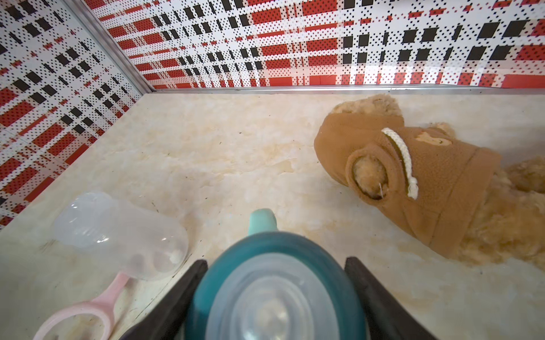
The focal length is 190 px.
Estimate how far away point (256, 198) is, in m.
0.32
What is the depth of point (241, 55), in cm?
50.6
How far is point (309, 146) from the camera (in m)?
0.35
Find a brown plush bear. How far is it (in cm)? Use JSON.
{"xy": [470, 207], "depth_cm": 15.2}
